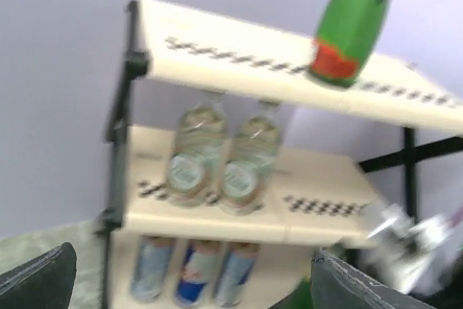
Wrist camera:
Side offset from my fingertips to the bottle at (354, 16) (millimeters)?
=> 155 mm right
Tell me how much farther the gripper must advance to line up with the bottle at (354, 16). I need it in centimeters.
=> 34.9 cm
